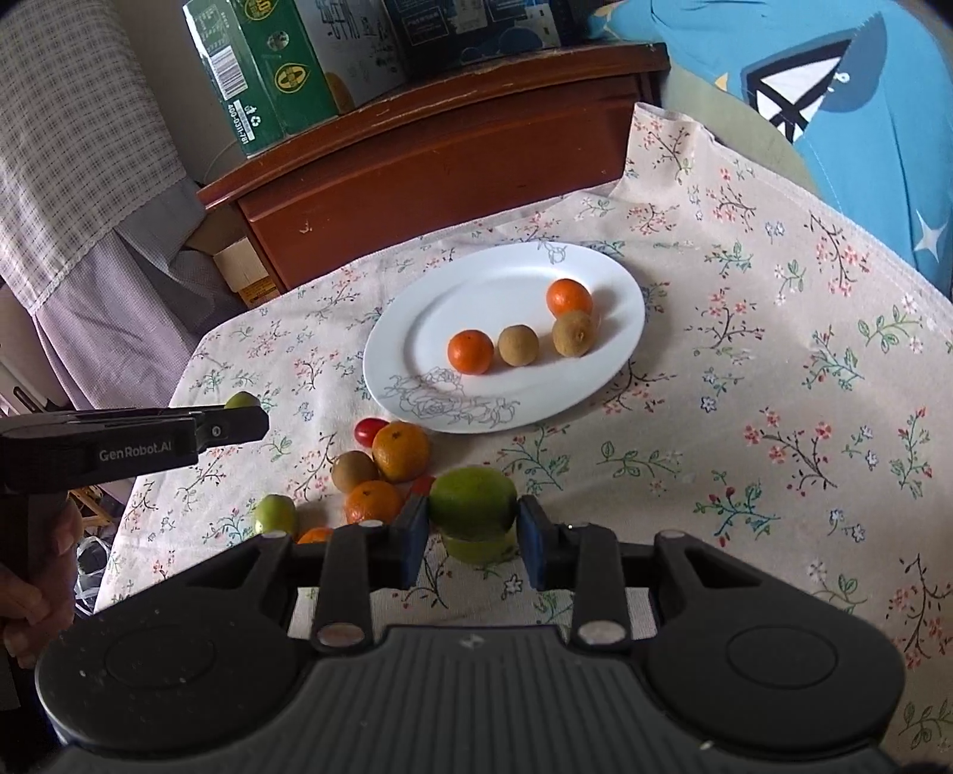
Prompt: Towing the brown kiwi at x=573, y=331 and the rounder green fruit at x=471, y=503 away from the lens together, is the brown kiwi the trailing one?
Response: no

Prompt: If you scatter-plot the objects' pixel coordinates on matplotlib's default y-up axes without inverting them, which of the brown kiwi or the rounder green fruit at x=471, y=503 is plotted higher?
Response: the rounder green fruit

